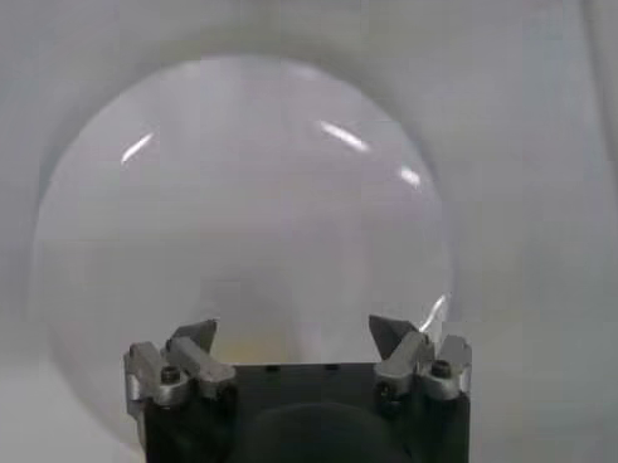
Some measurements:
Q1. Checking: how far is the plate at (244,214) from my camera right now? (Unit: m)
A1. 0.336

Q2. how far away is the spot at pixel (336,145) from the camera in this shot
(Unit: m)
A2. 0.346

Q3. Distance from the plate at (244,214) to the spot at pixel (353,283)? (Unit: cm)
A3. 10.5

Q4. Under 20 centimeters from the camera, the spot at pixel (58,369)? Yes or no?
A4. No

